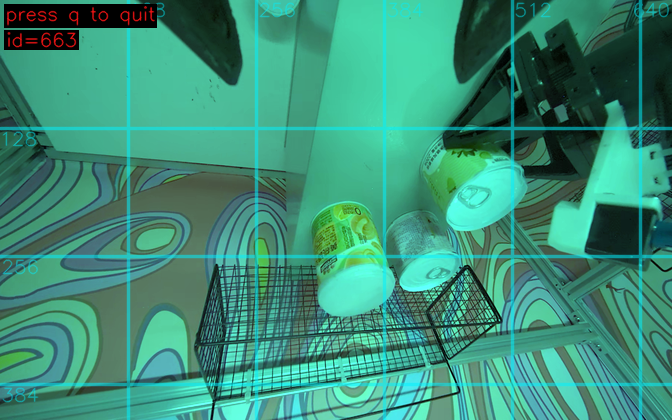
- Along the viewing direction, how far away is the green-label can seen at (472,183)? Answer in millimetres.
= 198
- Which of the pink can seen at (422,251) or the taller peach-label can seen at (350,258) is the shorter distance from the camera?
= taller peach-label can
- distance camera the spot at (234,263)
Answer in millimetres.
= 513
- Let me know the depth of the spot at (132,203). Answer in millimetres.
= 549
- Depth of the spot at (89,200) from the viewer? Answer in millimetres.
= 532
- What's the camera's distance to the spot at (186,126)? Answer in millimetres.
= 551
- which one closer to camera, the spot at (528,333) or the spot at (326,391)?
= spot at (326,391)
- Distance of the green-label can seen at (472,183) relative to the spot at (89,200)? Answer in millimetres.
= 692
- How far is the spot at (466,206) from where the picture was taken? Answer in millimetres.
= 218
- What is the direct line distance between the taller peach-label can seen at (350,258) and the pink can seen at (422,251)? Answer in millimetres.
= 92
